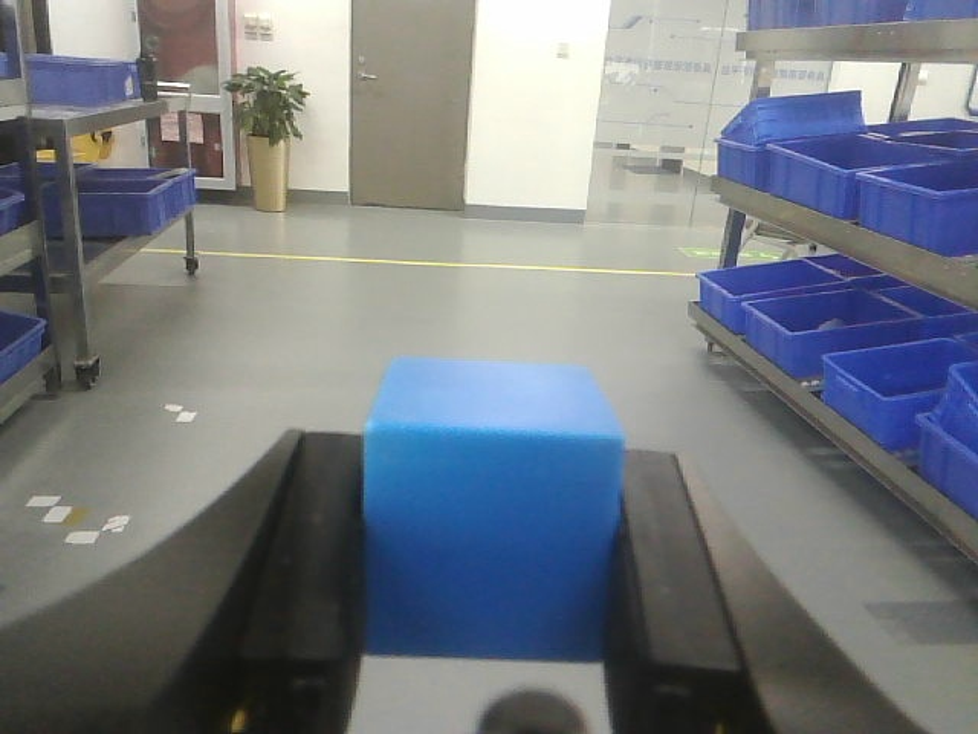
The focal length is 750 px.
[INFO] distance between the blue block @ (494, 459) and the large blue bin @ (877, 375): 94.7 inches.
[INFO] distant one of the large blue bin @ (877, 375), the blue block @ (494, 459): The large blue bin.
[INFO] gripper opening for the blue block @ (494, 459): 1.3 inches.
